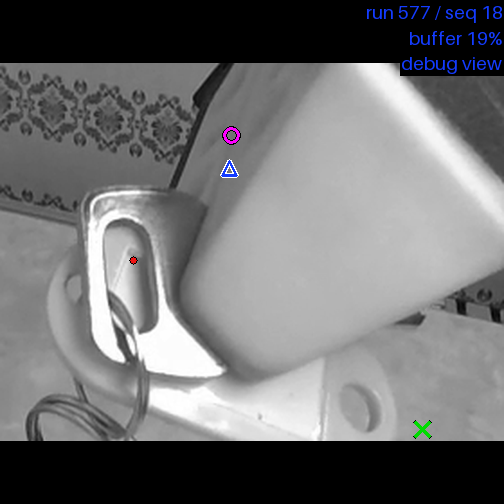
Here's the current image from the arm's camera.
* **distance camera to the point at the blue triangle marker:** 0.09 m
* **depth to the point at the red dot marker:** 0.08 m
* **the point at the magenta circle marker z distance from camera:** 0.10 m
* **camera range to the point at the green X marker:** 0.50 m
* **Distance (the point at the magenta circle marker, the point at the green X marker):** 0.44 m
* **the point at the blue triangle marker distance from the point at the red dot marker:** 0.02 m
